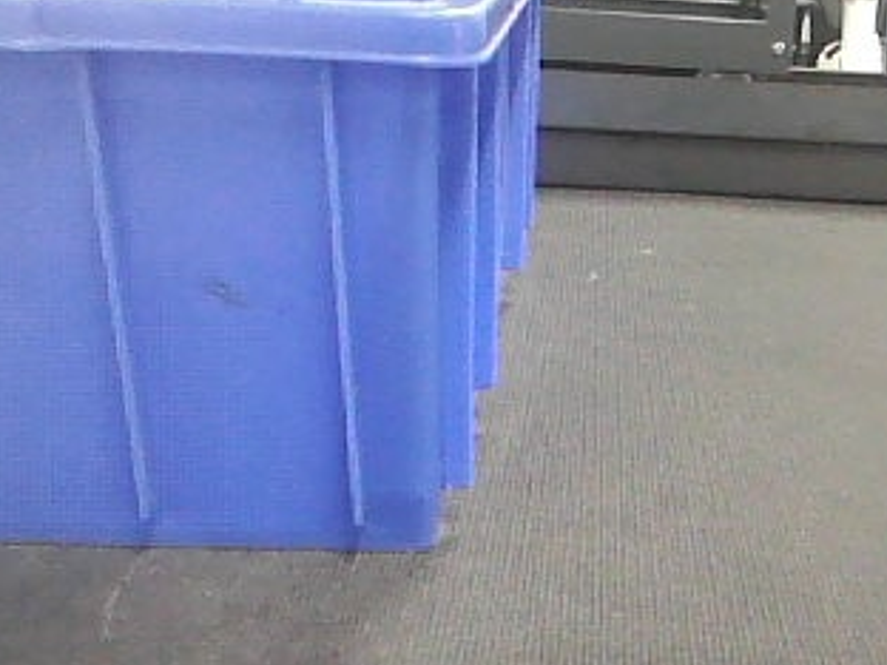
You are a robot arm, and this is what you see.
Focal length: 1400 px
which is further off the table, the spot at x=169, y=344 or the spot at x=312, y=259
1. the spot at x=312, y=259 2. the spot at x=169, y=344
1
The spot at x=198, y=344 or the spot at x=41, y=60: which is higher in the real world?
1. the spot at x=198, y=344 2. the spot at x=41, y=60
2
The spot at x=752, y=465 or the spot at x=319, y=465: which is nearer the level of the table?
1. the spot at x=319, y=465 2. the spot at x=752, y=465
2
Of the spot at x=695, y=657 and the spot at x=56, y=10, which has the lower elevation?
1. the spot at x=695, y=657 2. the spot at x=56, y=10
1
